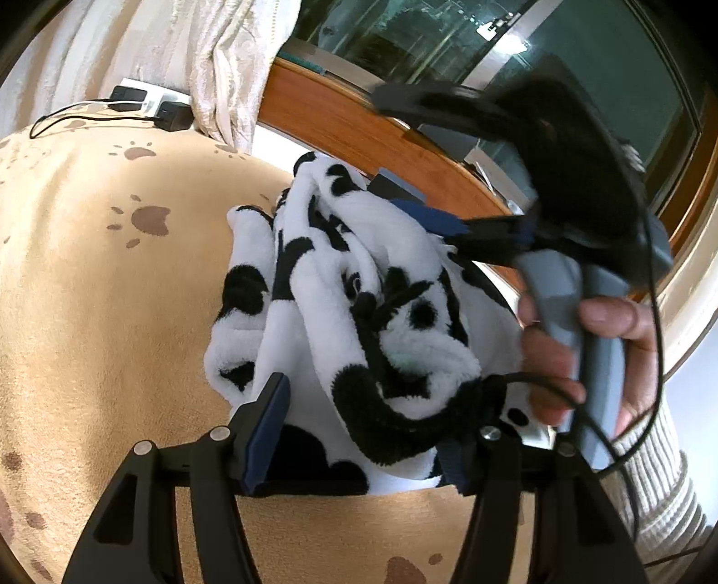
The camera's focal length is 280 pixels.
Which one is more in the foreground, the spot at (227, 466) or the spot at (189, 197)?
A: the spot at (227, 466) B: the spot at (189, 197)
A
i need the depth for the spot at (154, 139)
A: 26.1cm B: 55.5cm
A
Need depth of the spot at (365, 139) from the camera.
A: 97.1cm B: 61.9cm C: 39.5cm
C
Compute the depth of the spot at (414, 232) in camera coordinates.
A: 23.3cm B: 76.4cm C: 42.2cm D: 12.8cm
D
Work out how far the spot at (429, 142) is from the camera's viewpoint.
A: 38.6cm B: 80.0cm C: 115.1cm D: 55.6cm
A
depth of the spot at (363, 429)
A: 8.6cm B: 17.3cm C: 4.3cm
A
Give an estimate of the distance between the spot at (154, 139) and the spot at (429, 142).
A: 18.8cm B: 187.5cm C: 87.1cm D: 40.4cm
D
